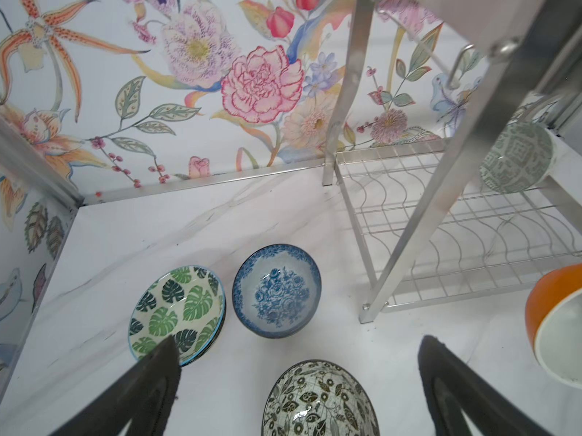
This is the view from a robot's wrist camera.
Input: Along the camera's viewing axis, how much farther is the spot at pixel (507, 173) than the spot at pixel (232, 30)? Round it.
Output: 0.07m
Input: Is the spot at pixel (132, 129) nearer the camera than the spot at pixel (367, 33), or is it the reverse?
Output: the spot at pixel (367, 33)
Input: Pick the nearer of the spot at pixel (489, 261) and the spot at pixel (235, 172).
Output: the spot at pixel (489, 261)
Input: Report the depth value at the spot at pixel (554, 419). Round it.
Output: 0.29m
